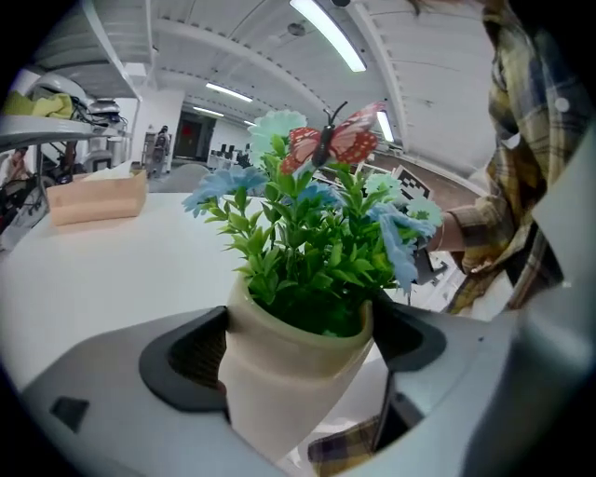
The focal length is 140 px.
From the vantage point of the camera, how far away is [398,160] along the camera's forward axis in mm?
3419

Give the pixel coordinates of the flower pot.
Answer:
(279, 392)

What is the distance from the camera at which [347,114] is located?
2.846 m
